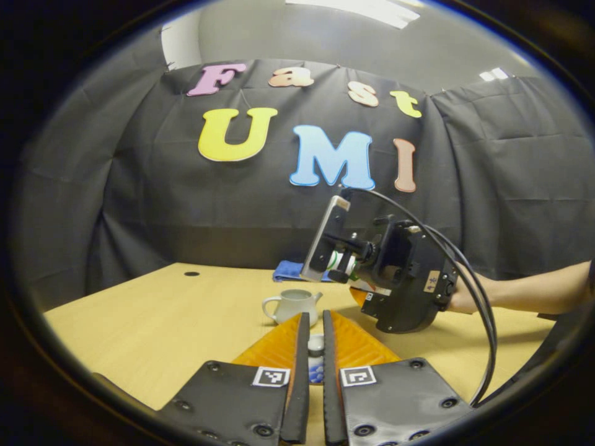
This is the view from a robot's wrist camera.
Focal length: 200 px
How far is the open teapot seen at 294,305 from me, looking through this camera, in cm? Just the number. 33
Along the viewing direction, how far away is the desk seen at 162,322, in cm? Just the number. 28
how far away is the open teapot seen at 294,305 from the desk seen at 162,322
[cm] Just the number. 28
